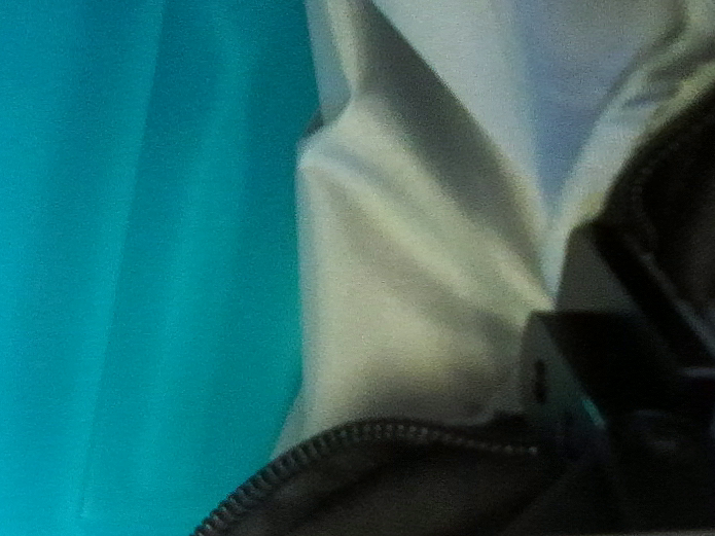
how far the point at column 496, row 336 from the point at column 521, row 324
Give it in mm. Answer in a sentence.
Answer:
Going straight from the point at column 496, row 336 to the point at column 521, row 324 covers 4 millimeters.
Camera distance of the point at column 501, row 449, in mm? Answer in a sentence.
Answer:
The camera is separated from the point at column 501, row 449 by 152 millimeters.
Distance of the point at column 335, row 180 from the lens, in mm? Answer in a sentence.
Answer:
The distance from the camera to the point at column 335, row 180 is 180 millimeters.
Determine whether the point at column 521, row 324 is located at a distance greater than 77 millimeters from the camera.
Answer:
Yes.
